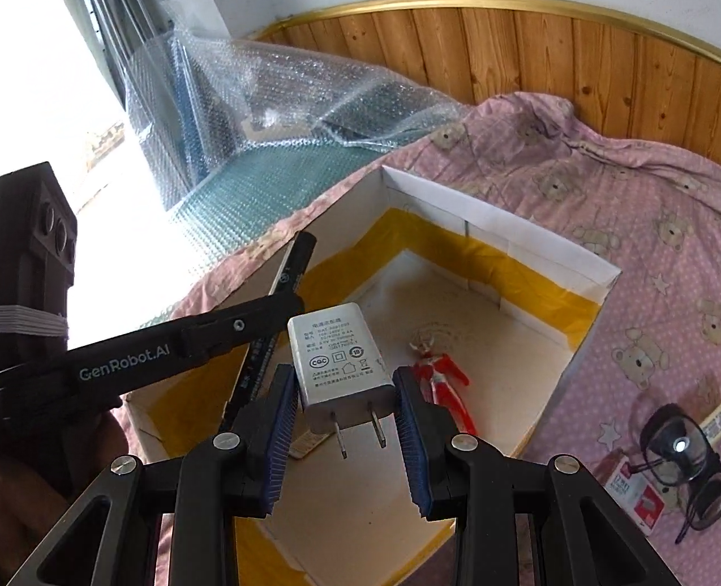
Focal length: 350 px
### is the white plug adapter at 340,360 more distant from the lens than pixel 455,453
yes

### Compute the depth of the white yellow-taped cardboard box at 533,244 in camera coordinates. In cm, please. No need to be exact. Digits only.
23

### Estimate the distance between the camera and pixel 250,349. In cm, please. No need to be exact. Digits only.
17

